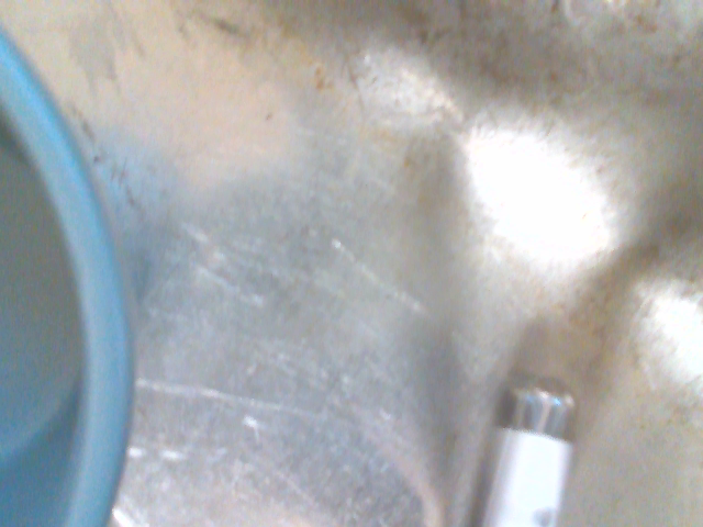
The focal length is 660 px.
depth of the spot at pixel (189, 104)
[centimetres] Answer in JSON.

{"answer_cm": 15.1}

